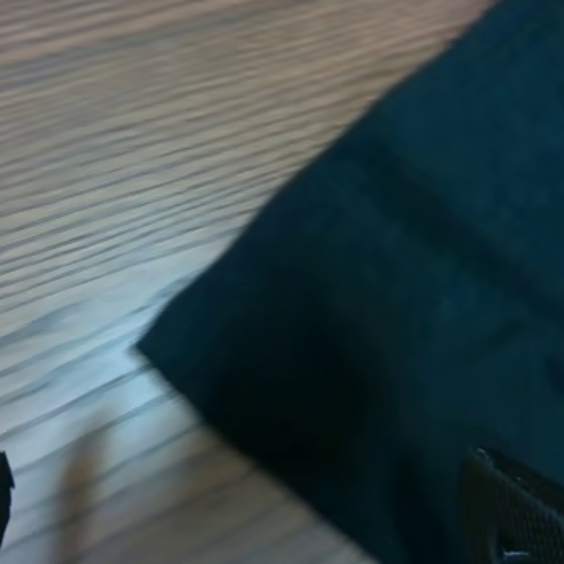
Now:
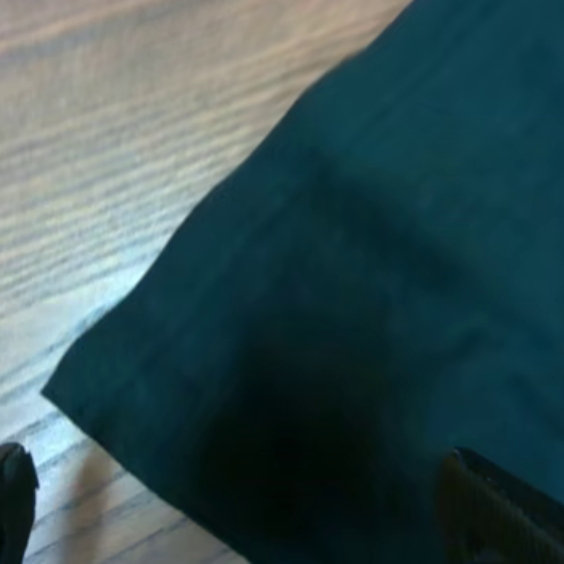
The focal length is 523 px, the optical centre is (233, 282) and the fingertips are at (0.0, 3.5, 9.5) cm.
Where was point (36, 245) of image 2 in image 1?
[124, 217]
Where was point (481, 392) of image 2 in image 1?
[517, 372]
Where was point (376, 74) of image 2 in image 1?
[437, 87]
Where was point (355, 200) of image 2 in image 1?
[417, 195]
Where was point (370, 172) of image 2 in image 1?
[431, 171]
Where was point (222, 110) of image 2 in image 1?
[298, 106]
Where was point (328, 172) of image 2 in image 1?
[394, 169]
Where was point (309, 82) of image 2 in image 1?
[376, 89]
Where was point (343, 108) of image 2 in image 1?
[409, 112]
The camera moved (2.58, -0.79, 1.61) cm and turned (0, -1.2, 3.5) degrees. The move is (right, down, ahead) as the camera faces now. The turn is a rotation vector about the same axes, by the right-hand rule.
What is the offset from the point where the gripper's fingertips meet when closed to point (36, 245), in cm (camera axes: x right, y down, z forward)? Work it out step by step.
Match in image 1: (124, 217)
Lens distortion: small
Corrected for the turn = (124, 217) rotated by (0, 1.2, -3.5) degrees = (132, 224)
Disparity in x = 132 - 36 = 96 px
Pixels from centre = 132 - 233 = -101 px
Depth = (focal length · move right - pixels from centre · move ahead) / disparity = (523 · 2.58 - (-101) · 1.61) / 96 = (1349.34 - (-162.61)) / 96 = 1511.95 / 96 = 15.7 cm
Right of the camera = (x - centre x) · depth / focal length = (36 - 233) · 15.7 / 523 = -5.9 cm
Down from the camera = (y - centre y) · depth / focal length = (245 - 282) · 15.7 / 523 = -1.1 cm
Offset = (right, down, depth) - fingertips = (-5.9, -1.1, 15.7) - (0.0, 3.5, 9.5) = (-5.9, -4.6, 6.2) cm
Between the fingers? no
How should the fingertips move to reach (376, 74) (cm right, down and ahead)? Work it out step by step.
Match in image 1: (437, 87)
Lens distortion: small
Corrected for the turn = (437, 87) rotated by (0, 1.2, -3.5) degrees = (437, 73)
Disparity in x = 437 - 376 = 61 px
Pixels from centre = 437 - 233 = 204 px
Depth = (focal length · move right - pixels from centre · move ahead) / disparity = (523 · 2.58 - 204 · 1.61) / 61 = (1349.34 - 328.44) / 61 = 1020.9 / 61 = 16.7 cm
Right of the camera = (x - centre x) · depth / focal length = (376 - 233) · 16.7 / 523 = 4.6 cm
Down from the camera = (y - centre y) · depth / focal length = (74 - 282) · 16.7 / 523 = -6.6 cm
Offset = (right, down, depth) - fingertips = (4.6, -6.6, 16.7) - (0.0, 3.5, 9.5) = (4.6, -10.1, 7.2) cm
Between the fingers? no
